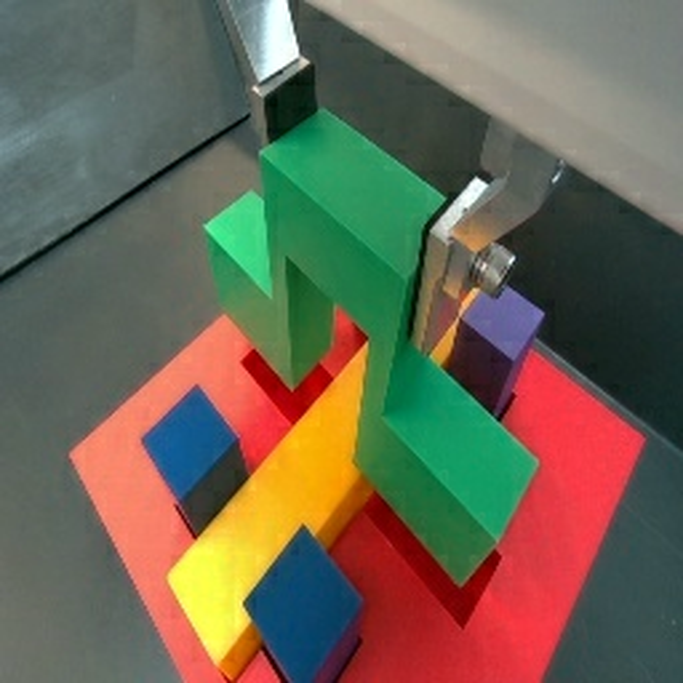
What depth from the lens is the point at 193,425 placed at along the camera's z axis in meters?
0.177

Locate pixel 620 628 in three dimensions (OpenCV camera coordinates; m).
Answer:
(0.163, 0.123, 0.235)

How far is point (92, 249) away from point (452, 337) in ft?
1.117

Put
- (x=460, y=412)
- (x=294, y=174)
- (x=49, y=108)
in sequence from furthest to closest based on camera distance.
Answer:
(x=49, y=108), (x=460, y=412), (x=294, y=174)

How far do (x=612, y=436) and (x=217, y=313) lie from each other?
0.286m

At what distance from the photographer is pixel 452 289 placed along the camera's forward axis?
0.111 meters

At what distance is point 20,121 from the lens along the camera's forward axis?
1.248ft

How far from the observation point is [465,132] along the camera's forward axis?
0.320 metres

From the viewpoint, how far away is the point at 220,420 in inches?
7.00

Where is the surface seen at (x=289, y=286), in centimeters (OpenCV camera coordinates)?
(-1.8, -1.6, 17.0)

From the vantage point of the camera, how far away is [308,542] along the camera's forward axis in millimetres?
152

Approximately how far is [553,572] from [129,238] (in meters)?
0.393

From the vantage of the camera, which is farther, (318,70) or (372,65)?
(318,70)

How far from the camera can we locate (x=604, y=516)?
0.210m

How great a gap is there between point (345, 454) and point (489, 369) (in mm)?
77

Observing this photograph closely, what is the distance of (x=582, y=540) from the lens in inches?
8.06

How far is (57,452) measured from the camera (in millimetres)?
293

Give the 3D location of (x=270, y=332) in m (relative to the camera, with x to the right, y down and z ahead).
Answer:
(-0.030, -0.003, 0.200)

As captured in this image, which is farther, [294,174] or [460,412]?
[460,412]

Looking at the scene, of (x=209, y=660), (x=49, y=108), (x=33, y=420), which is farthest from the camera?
(x=49, y=108)

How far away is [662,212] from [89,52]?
1.632 ft

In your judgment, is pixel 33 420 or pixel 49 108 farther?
pixel 49 108

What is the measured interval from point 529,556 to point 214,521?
0.151m
